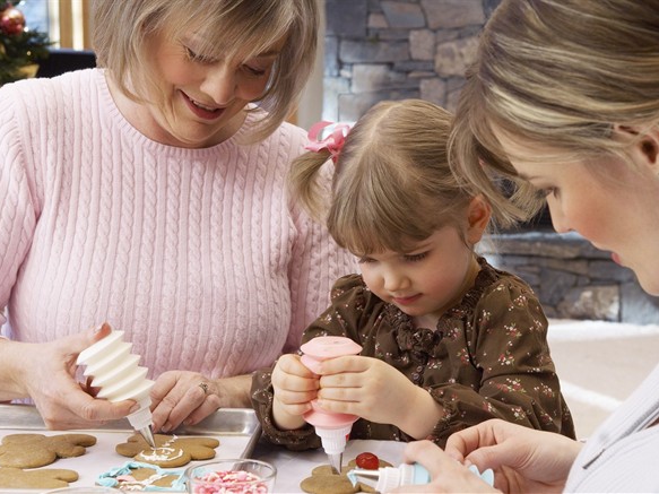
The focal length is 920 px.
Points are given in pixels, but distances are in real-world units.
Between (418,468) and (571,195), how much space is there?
336 millimetres

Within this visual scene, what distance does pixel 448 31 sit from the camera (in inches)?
244

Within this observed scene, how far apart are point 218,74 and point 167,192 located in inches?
11.6

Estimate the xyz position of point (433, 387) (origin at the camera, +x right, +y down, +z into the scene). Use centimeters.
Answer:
(15, 21, 137)

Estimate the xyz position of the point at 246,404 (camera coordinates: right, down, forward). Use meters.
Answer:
(-0.14, 0.27, 1.59)

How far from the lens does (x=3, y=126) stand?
1.65 meters

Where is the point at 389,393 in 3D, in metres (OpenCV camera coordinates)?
(0.08, 0.19, 1.21)

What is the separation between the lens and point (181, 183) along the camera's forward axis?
1.74 metres

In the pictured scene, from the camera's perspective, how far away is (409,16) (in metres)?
6.24

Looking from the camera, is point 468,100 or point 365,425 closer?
point 468,100

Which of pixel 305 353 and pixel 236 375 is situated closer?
pixel 305 353

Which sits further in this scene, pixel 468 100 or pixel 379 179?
pixel 379 179

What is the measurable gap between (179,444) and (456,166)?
544 millimetres

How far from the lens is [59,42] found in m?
4.90

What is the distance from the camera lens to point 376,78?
249 inches

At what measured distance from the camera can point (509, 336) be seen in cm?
139

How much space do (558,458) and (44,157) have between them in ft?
3.42

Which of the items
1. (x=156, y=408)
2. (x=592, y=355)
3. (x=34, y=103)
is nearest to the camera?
(x=156, y=408)

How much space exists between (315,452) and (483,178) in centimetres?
46

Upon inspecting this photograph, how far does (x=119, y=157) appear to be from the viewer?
1.72 m

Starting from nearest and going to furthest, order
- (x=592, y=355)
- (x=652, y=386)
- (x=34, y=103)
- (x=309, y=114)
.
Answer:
(x=652, y=386) < (x=34, y=103) < (x=592, y=355) < (x=309, y=114)

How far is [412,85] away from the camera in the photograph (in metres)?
6.32

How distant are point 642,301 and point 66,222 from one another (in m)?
4.71
